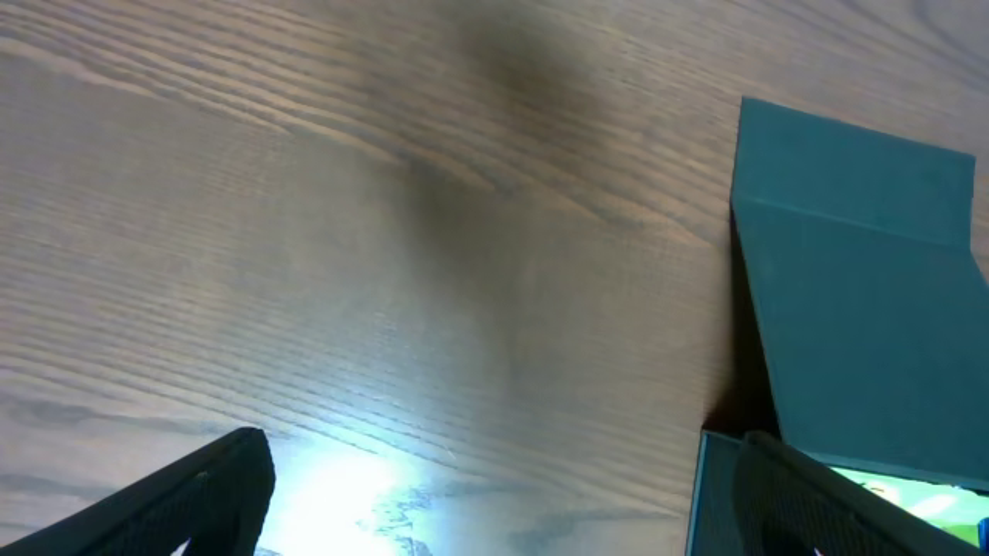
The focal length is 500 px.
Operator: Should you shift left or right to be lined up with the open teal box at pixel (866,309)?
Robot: Right.
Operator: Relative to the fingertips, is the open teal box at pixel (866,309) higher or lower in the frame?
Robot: Higher.
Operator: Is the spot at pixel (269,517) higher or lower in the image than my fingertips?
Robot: Lower.
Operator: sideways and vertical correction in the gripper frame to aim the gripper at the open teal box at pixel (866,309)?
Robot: 24.5 centimeters to the right and 9.1 centimeters down.
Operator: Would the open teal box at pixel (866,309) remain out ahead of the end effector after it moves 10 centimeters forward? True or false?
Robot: True.
